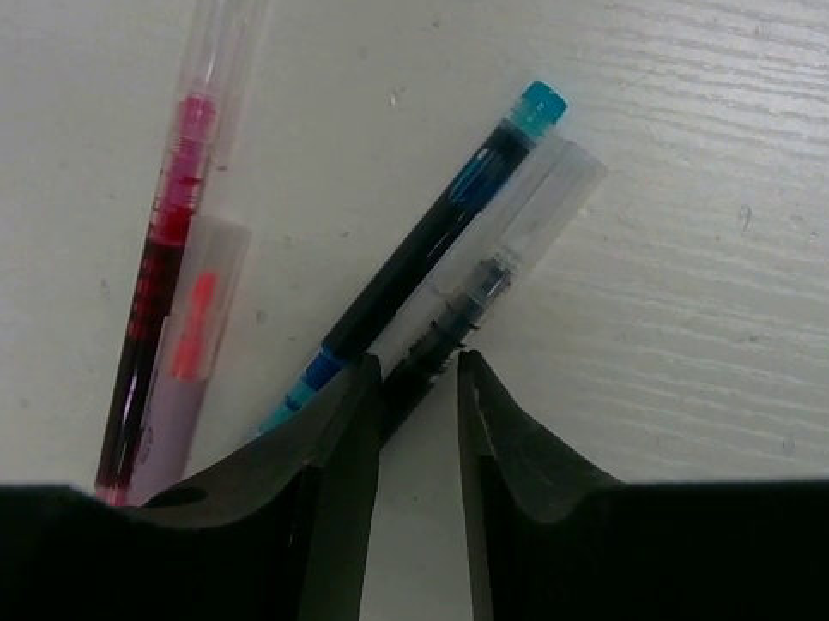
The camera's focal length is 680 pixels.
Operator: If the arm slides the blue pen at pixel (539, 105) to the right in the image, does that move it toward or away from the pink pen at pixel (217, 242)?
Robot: Away from
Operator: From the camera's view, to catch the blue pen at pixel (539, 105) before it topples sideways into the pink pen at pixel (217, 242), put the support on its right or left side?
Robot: Left
